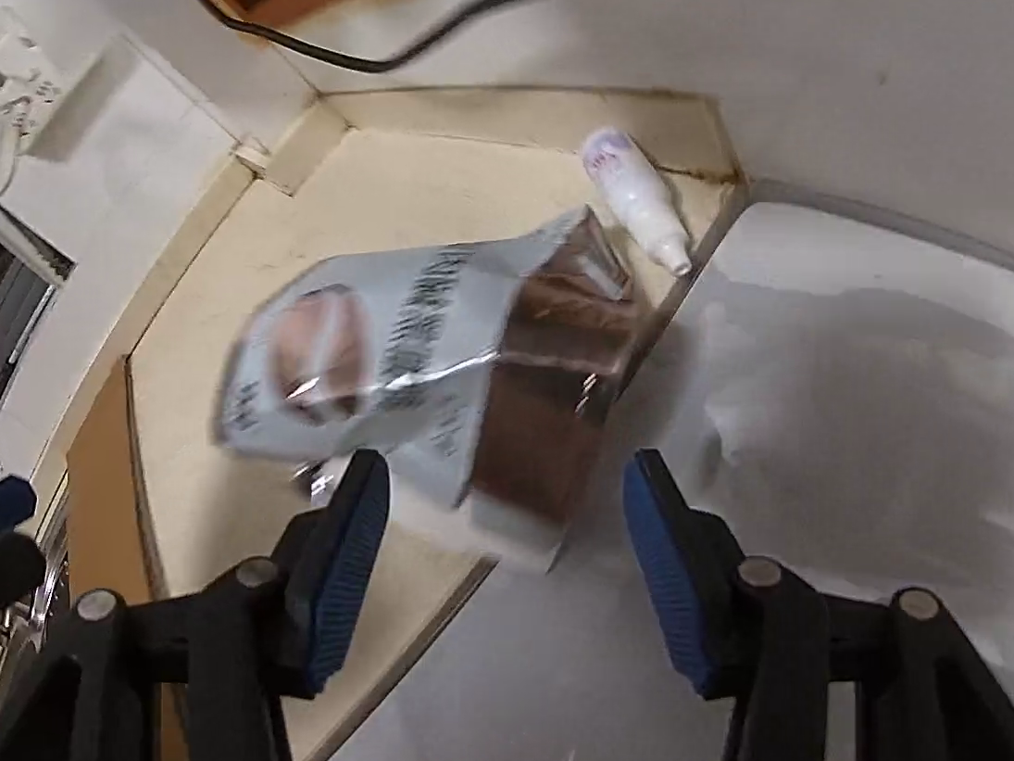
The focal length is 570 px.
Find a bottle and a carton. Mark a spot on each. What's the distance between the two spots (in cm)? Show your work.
Bottle: at (639, 205), depth ~ 20.3 cm
Carton: at (504, 362), depth ~ 14.3 cm
Gap in the image plane ~ 7.2 cm
Depth gap = 20.3 - 14.3 = 6.0 cm
Straight-line distance = sqrt(gap in the image plane**2 + depth gap**2) = sqrt(7.2**2 + 6.0**2) = 9.4 cm
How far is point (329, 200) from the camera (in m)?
0.424
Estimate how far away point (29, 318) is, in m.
0.550
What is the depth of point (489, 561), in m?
0.182
